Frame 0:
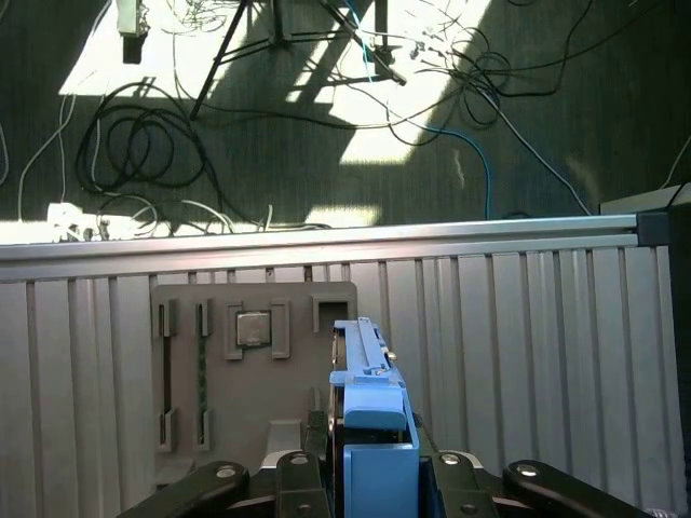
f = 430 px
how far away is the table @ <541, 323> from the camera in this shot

0.48 metres

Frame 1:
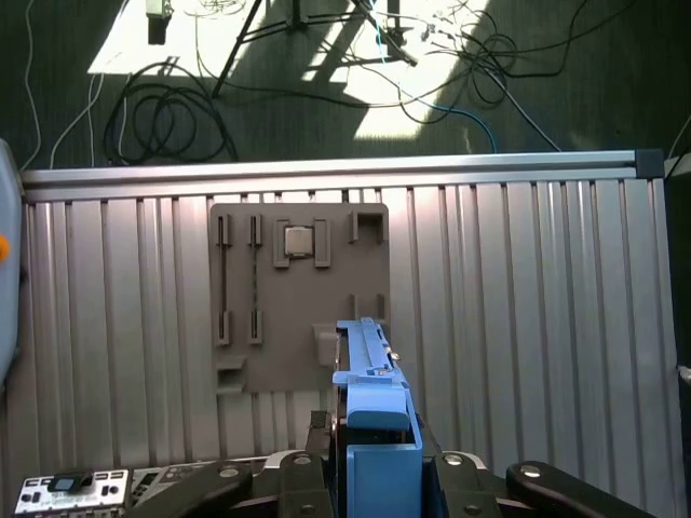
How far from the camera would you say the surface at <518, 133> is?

1.43 metres

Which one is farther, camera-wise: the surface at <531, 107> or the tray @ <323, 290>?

the surface at <531, 107>

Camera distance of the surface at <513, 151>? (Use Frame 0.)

1.38 metres

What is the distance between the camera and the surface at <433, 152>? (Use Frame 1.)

1.40 metres

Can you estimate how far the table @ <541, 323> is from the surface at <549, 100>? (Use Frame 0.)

1.19 metres

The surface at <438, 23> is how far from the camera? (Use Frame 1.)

1.41 metres

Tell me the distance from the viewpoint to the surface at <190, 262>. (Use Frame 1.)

0.50 metres

